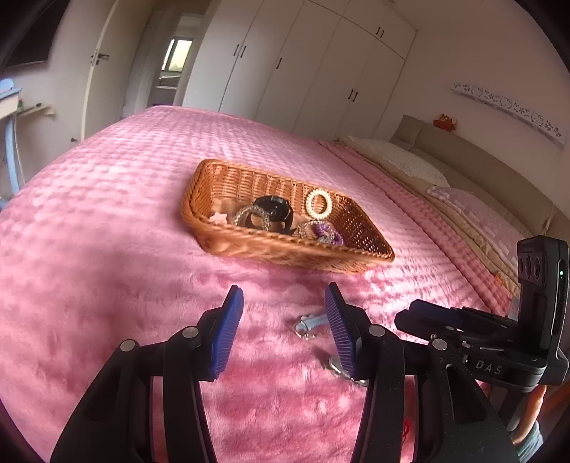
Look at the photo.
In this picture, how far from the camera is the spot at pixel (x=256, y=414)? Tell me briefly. Maybe 12.3 cm.
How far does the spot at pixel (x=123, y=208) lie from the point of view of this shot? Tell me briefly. Close to 24.2 cm.
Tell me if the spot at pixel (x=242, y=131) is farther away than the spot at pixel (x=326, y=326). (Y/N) Y
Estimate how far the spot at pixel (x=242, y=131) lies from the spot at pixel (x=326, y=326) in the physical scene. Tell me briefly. Estimated: 89.2 cm.
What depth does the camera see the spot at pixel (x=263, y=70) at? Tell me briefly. I'd say 157.2 cm.
